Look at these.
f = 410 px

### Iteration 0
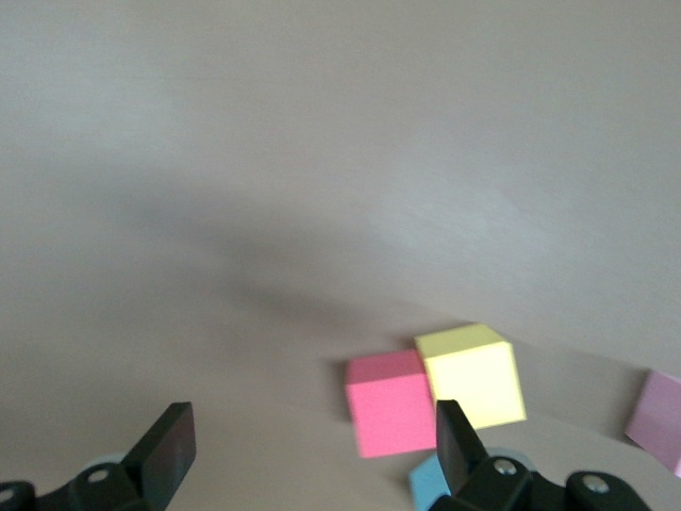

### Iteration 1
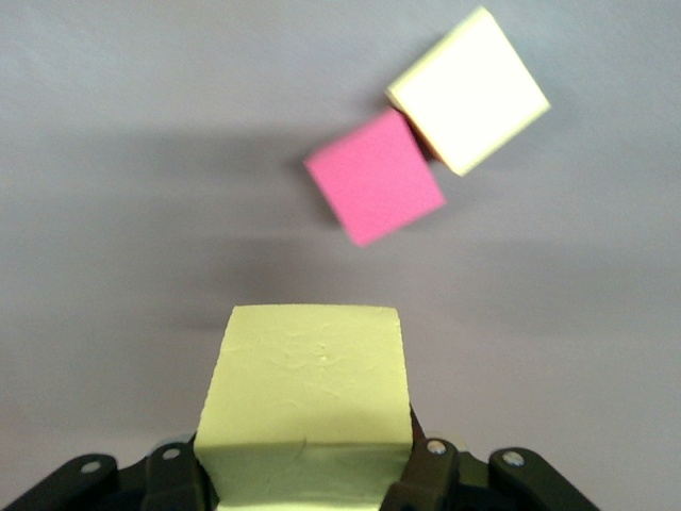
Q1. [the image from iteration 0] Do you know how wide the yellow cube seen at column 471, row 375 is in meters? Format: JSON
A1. {"result_m": 0.064}

